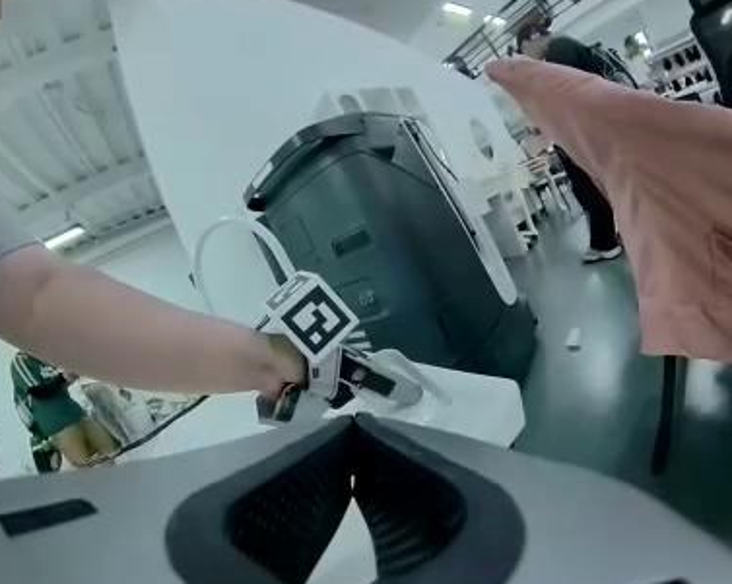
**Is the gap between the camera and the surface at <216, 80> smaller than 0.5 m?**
no

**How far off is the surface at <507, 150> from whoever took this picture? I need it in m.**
3.63 m.

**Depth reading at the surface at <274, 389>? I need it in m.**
I'd estimate 0.30 m.

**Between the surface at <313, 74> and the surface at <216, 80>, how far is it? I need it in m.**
Straight line: 0.99 m.

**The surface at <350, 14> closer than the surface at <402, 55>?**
no

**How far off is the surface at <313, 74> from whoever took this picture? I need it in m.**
Its depth is about 1.90 m.

